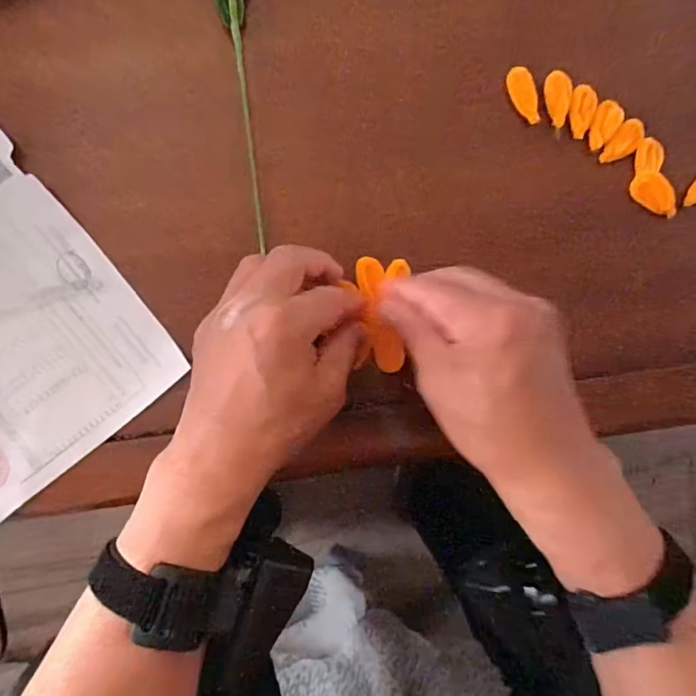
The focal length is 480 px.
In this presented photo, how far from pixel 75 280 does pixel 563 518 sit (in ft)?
1.07

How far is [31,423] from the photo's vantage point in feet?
1.02

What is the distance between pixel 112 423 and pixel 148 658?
0.15 meters

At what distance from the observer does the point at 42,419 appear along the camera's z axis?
314mm

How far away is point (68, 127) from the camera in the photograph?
356mm

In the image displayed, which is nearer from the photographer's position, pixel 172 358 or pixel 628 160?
pixel 172 358

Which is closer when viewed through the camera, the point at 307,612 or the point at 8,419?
the point at 8,419

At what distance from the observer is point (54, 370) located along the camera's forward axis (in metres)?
0.32

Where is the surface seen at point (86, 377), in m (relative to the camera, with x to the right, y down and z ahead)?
(-0.172, 0.019, 0.318)

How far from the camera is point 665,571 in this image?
234 mm

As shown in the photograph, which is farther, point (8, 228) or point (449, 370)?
point (8, 228)

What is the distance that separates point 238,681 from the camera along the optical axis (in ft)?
1.33

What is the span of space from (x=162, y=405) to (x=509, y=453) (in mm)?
221

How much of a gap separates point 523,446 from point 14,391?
12.23 inches

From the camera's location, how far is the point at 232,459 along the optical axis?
0.783 ft

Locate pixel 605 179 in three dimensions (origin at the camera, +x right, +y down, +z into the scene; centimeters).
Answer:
(19.8, -13.0, 37.1)

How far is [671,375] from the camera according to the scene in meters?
0.42

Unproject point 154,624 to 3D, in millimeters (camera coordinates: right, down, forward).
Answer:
(-89, 127, 221)

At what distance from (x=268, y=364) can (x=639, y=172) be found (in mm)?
308

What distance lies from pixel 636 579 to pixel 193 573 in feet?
0.70

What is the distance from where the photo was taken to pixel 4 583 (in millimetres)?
316

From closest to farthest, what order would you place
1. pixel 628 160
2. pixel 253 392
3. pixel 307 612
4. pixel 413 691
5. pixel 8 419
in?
pixel 253 392 < pixel 8 419 < pixel 628 160 < pixel 413 691 < pixel 307 612

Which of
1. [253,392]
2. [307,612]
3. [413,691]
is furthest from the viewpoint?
[307,612]
